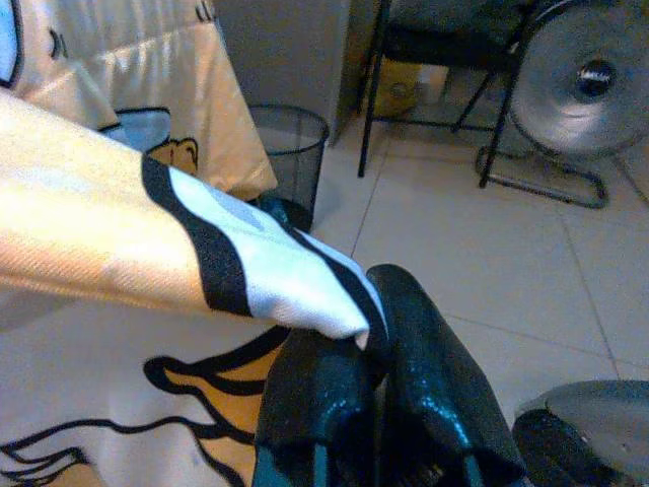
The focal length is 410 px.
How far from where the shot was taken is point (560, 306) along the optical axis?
88.6 cm

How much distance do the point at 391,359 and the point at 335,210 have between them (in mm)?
998

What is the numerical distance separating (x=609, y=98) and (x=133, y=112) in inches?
50.41

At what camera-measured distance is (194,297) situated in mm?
61

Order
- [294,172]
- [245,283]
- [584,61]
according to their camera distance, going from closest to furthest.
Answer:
[245,283]
[294,172]
[584,61]

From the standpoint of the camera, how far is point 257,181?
2.166 ft

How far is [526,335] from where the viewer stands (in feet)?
2.70

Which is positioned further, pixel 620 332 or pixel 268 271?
pixel 620 332

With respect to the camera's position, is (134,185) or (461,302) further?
(461,302)

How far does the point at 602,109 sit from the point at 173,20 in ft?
3.95

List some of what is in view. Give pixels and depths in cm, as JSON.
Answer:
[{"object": "floor fan", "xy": [588, 91], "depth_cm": 117.5}]

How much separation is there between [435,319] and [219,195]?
0.04 meters

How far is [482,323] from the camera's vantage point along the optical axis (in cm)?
83.3

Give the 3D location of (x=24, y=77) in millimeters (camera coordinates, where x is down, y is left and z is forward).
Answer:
(-125, 224, 306)

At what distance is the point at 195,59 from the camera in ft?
1.77

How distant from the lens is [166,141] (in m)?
0.51

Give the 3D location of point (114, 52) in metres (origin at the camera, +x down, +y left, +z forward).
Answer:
(-0.190, 0.208, 0.403)

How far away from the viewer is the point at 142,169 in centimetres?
7.6
